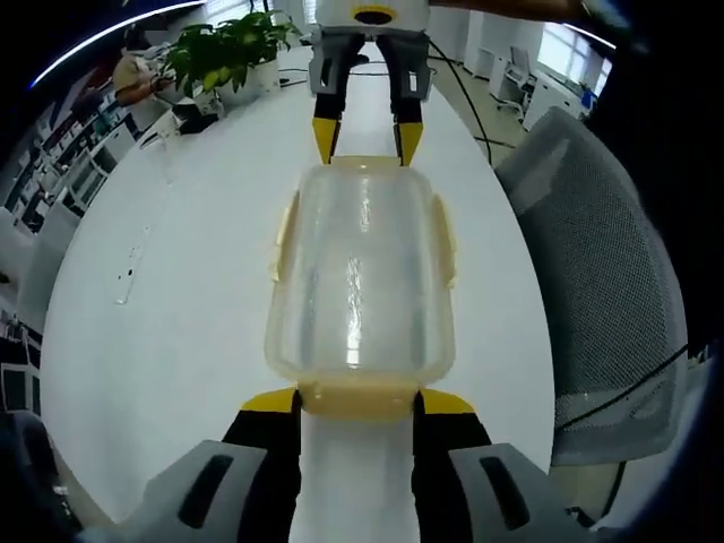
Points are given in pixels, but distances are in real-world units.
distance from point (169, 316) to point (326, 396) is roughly 9.6 inches
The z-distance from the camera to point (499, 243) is 10.1 inches.
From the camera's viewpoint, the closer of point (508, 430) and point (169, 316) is point (508, 430).
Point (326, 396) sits 4.3 inches from the camera.
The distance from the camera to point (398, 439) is 6.6 inches.
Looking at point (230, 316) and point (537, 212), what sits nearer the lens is point (230, 316).
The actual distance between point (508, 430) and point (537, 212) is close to 11.6 inches.
